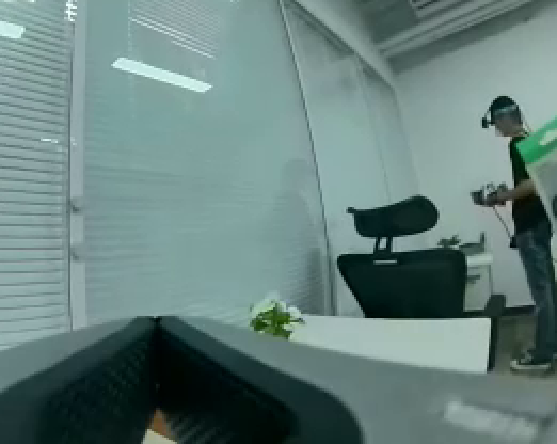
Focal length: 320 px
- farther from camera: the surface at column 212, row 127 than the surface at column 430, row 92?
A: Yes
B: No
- B: No
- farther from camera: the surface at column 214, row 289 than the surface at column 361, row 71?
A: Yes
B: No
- B: No
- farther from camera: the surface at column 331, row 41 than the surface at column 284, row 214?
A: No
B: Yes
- B: Yes
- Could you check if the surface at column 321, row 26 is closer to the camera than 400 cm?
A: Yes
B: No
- A: Yes
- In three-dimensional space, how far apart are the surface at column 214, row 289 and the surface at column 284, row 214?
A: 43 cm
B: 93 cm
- A: 43 cm
